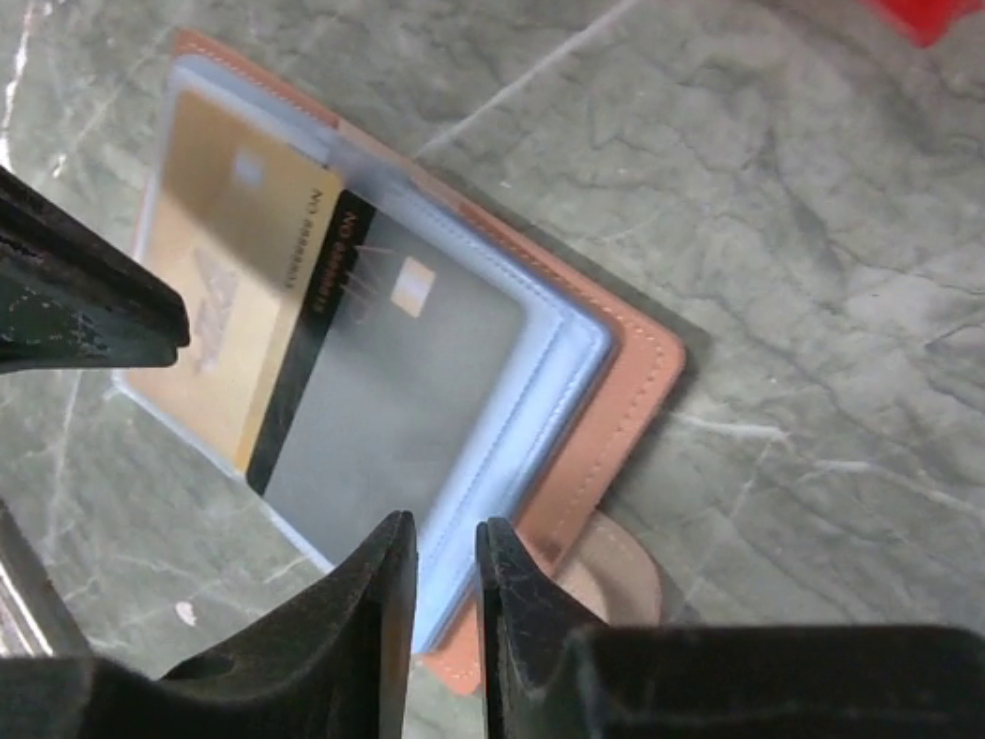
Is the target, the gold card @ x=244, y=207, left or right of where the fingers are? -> left
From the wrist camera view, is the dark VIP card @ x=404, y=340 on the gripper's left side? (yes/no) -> Yes.
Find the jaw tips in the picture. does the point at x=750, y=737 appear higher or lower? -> Lower.
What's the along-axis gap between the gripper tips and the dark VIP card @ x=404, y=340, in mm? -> 37
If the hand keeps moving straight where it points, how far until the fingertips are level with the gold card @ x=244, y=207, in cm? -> 7
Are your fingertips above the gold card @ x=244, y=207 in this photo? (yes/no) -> No.
